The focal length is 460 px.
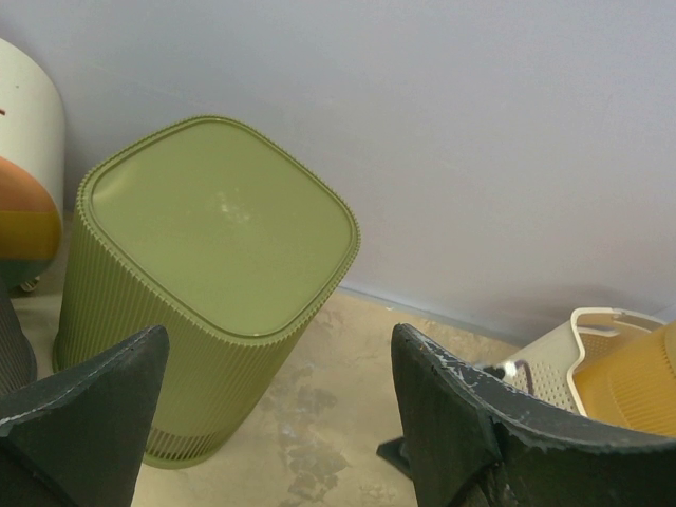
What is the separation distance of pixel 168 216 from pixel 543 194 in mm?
499

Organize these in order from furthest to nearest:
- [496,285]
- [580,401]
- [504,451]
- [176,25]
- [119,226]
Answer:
[496,285], [580,401], [176,25], [119,226], [504,451]

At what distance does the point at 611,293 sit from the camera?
0.804m

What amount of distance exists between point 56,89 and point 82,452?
1.778ft

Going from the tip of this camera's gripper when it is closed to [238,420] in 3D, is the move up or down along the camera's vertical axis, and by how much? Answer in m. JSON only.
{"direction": "down", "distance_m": 0.153}

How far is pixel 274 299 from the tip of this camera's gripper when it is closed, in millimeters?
190

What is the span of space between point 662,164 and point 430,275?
337 millimetres

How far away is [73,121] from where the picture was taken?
20.74 inches

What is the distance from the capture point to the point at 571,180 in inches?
24.02

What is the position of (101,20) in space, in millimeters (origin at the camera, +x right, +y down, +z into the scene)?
(-239, -235, 441)

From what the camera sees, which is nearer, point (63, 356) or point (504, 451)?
point (504, 451)

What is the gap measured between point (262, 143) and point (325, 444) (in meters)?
0.405

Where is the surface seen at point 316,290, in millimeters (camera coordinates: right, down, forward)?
(-18, 29, 356)

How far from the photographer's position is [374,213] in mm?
651

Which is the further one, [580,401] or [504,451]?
[580,401]

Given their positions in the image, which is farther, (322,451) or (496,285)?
(496,285)

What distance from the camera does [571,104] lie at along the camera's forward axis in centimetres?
52.6

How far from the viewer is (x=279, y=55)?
474 mm

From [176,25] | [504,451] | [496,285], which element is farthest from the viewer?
[496,285]

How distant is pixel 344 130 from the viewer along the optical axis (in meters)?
0.546

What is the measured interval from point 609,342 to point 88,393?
849mm

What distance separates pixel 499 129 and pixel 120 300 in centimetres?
45.3

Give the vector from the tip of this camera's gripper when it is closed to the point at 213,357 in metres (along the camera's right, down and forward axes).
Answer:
(-0.070, 0.049, 0.170)

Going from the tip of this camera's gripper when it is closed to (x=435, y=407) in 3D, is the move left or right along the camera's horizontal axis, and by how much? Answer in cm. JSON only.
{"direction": "right", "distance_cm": 4.0}

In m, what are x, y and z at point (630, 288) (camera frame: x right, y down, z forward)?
(0.488, 0.060, 0.794)

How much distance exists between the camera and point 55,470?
0.241 ft

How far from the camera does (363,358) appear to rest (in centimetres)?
71.1
